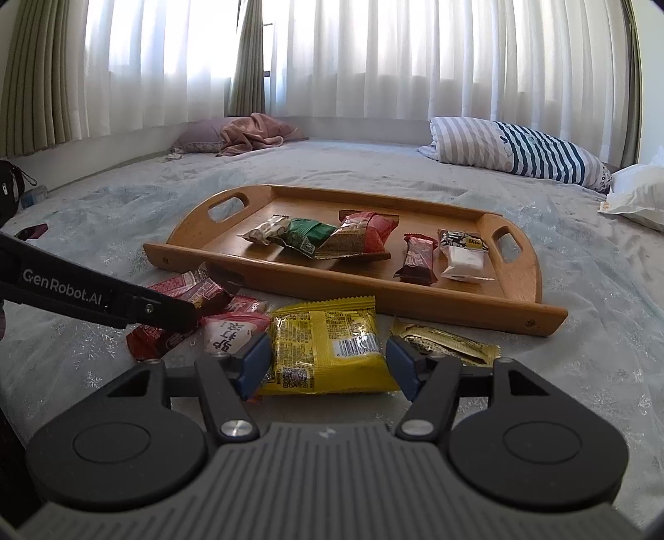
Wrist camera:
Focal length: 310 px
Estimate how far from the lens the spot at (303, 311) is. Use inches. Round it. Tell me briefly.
About 6 inches.

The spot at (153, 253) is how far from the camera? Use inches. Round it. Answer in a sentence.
The camera is 11 inches from the spot at (153, 253).

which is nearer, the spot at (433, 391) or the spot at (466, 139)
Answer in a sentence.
It looks like the spot at (433, 391) is nearer.

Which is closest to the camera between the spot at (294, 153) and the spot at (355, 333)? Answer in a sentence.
Pretty sure it's the spot at (355, 333).

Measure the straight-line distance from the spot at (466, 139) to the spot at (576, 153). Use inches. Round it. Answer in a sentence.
It comes to 23 inches.

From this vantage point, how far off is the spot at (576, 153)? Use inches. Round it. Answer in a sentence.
That's 40 inches.

